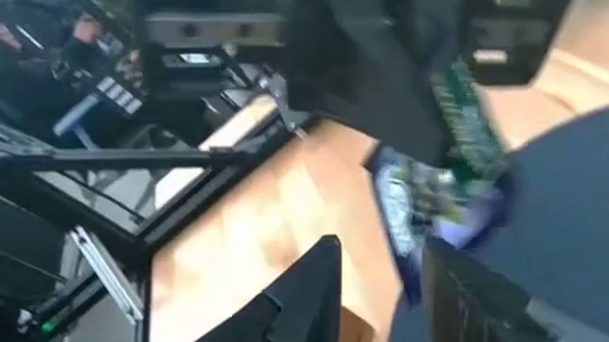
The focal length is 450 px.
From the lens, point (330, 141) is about 57.7 cm away.
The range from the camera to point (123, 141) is 215.8 cm.
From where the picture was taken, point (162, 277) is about 64.0 cm away.
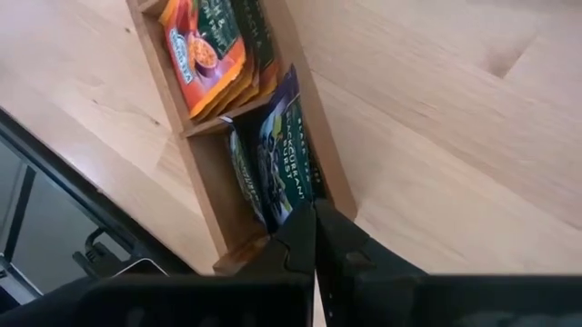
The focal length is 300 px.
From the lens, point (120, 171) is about 26.1 cm away.
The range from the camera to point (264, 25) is 13.9 cm.
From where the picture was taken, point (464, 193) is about 17.4 cm away.
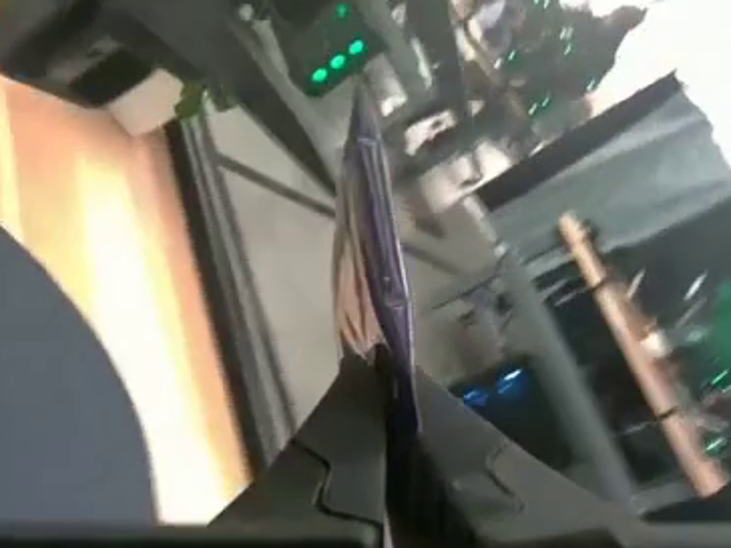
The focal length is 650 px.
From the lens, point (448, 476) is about 6.9 cm away.
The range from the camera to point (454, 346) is 305.1 cm.
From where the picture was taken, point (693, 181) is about 331.1 cm away.
